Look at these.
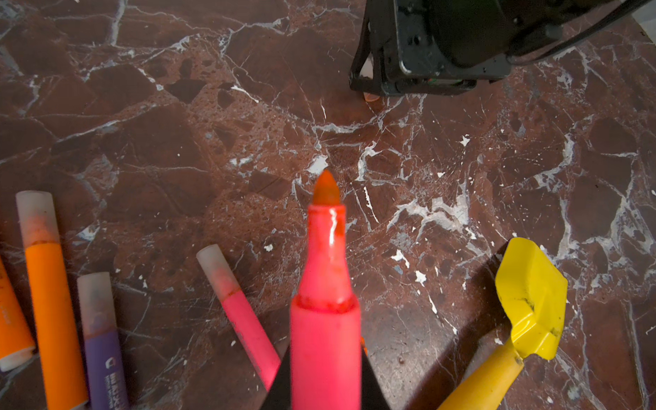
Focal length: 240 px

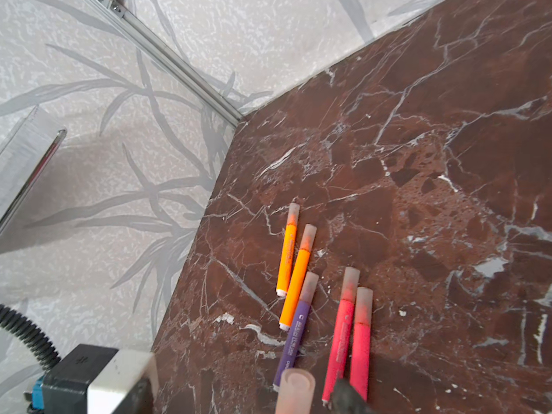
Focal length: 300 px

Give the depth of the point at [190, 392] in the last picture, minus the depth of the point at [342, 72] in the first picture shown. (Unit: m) 0.192
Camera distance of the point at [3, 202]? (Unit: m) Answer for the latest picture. 0.400
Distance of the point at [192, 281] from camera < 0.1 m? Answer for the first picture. No.
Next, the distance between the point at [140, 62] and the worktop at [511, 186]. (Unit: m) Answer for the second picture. 0.726
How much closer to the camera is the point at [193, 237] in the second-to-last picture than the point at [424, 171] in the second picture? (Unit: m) 0.175
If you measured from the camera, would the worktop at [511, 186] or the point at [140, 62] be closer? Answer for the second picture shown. worktop at [511, 186]
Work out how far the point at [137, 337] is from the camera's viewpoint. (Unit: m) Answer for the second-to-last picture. 0.154
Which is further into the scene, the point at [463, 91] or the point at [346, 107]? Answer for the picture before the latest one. point at [346, 107]
